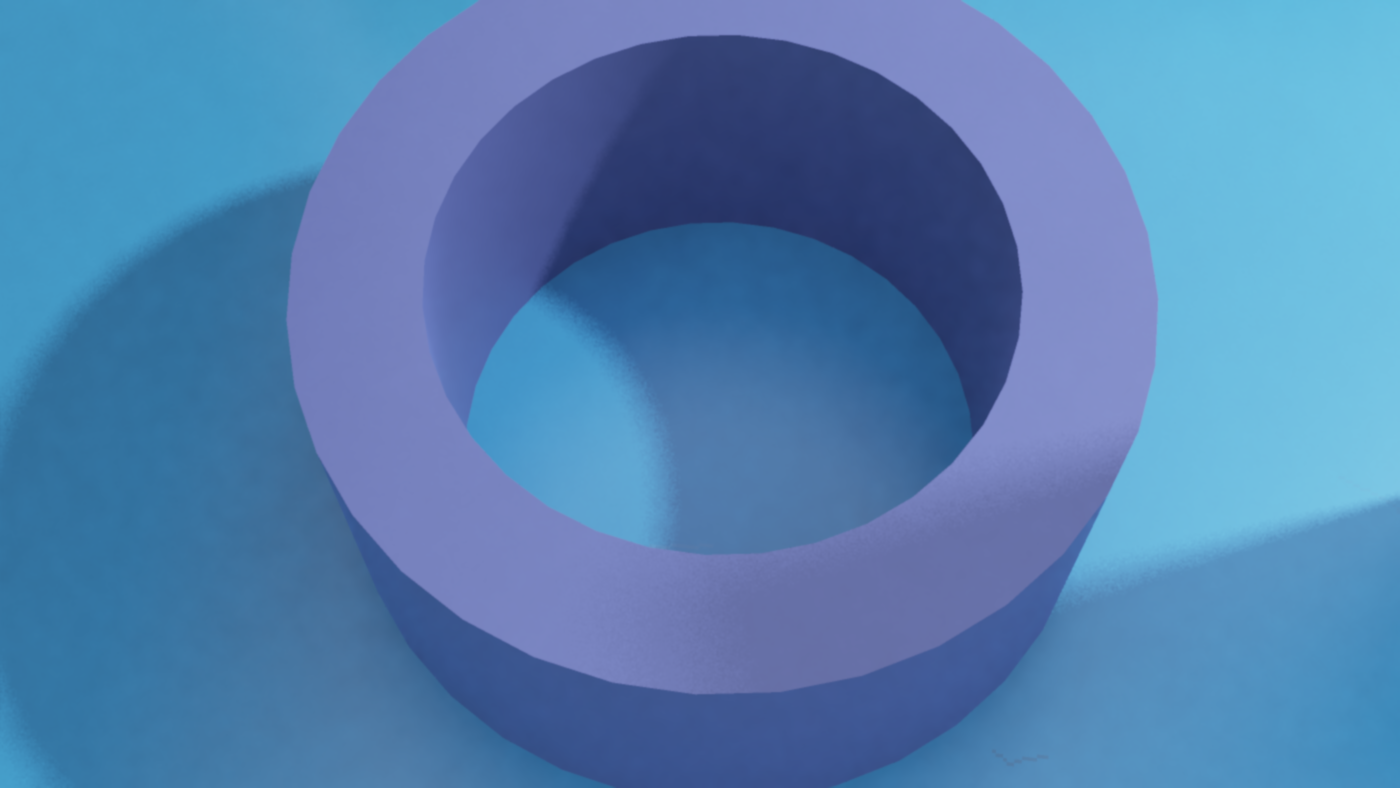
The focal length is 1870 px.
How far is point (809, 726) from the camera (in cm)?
22.7
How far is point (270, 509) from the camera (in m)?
0.275
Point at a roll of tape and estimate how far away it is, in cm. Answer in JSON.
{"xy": [750, 139], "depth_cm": 27.6}
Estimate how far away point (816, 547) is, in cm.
22.0
